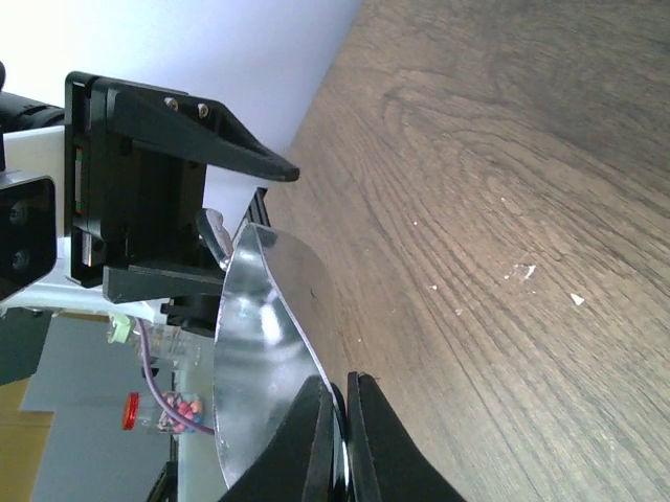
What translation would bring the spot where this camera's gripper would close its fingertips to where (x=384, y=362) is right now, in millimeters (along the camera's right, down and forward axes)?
(45, 67, 274)

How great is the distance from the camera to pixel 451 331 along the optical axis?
31.3 cm

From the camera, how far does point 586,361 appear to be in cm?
22.6

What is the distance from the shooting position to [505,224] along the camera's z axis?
0.293 meters

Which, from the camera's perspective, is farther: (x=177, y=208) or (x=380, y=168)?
(x=380, y=168)

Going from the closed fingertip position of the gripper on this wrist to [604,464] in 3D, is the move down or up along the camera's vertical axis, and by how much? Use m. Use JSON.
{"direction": "down", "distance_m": 0.075}

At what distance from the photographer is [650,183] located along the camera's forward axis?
219 millimetres

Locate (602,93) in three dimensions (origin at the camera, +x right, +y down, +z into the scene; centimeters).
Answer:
(16.9, -9.9, 25.4)

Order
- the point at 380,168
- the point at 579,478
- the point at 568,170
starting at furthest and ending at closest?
1. the point at 380,168
2. the point at 568,170
3. the point at 579,478

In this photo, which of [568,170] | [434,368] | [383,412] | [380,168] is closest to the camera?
[383,412]

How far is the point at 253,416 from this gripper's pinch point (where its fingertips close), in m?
0.071

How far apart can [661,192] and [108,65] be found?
691 millimetres

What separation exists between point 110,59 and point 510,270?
2.076ft

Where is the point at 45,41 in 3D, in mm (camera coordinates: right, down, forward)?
(-404, -295, 569)

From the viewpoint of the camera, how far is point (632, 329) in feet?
0.690

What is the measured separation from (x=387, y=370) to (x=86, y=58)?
61.2cm

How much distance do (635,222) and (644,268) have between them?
26 mm

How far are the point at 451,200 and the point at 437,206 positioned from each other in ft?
0.055

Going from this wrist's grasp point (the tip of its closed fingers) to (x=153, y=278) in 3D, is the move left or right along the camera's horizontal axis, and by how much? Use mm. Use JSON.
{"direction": "left", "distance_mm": 85}

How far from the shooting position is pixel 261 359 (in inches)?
6.46

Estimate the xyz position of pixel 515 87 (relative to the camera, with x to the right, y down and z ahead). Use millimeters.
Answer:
(142, -127, 314)

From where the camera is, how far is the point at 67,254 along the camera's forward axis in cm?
19.8

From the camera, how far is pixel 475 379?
11.16 inches

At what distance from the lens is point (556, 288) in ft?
0.820

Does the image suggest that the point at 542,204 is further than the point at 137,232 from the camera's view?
Yes

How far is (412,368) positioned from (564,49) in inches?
10.40

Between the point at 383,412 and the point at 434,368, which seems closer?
the point at 383,412
